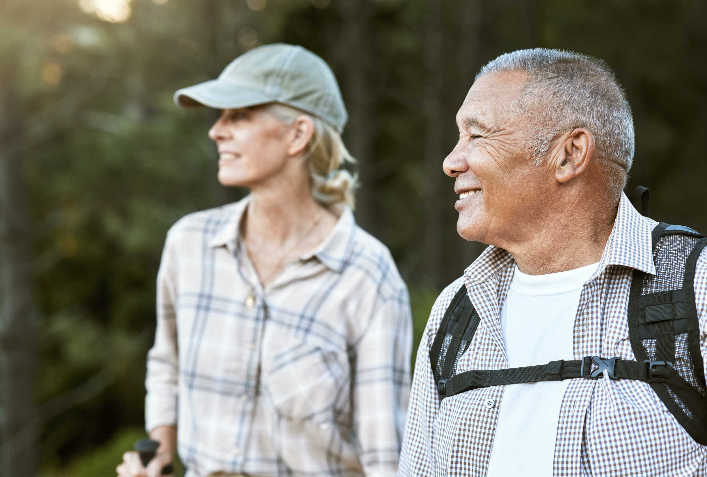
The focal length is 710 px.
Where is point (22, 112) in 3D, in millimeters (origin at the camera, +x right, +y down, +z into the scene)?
(-3623, -1376, 7789)

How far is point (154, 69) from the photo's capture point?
1155 centimetres

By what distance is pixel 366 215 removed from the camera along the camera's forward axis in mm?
10398

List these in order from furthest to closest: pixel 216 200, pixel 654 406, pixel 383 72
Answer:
pixel 383 72
pixel 216 200
pixel 654 406

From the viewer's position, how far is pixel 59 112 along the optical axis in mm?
7711

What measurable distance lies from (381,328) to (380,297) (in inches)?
4.5

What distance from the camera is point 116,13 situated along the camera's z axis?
839 centimetres

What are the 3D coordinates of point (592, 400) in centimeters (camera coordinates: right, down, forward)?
(49, 33, 146)

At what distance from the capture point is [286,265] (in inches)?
103

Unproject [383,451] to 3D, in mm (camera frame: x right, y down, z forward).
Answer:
(100, 715, 2387)

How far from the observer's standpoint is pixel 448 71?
1014 cm

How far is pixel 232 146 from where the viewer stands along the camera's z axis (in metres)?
2.59

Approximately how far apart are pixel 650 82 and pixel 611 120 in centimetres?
1021

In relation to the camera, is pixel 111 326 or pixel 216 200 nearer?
pixel 216 200

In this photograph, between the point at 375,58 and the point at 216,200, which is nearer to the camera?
the point at 216,200

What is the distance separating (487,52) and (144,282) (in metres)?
9.27

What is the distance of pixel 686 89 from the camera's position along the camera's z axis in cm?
1086

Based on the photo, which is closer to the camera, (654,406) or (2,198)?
(654,406)

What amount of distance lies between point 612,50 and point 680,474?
10.0 m

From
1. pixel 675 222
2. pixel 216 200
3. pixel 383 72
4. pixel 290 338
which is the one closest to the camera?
pixel 290 338

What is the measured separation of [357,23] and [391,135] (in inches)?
164

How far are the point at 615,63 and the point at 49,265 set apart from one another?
10.1 meters

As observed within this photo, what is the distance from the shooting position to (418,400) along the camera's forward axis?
1.84 m
